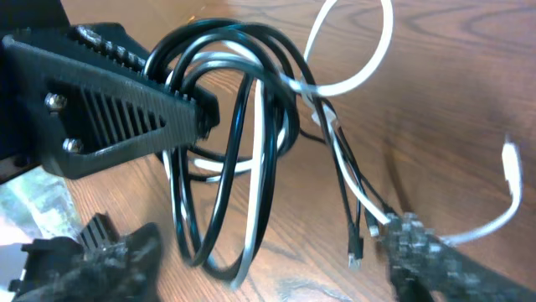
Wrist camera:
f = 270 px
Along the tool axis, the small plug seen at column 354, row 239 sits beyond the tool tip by 18.1cm.
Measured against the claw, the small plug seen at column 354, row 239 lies right.
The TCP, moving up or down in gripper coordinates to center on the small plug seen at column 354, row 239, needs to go 16.3cm down.
